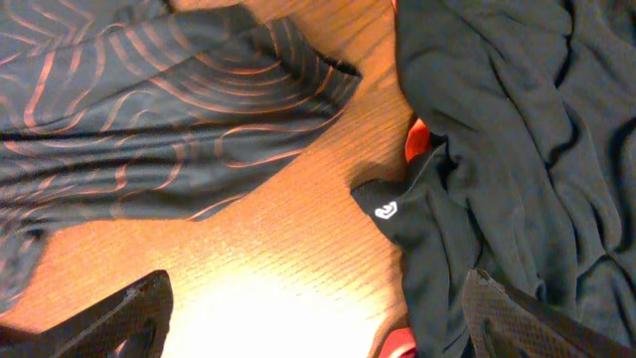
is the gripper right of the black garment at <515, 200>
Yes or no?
no
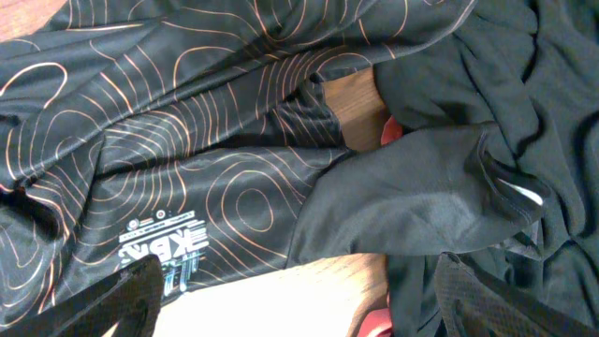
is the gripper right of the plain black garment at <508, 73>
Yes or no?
no
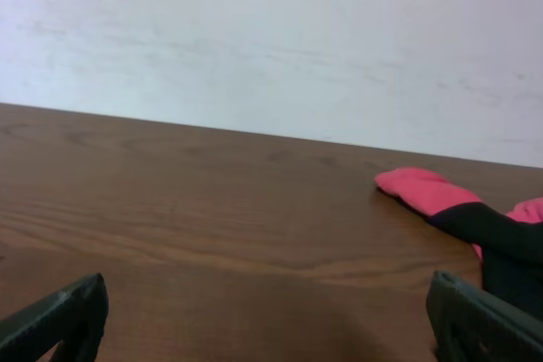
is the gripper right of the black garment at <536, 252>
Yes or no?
no
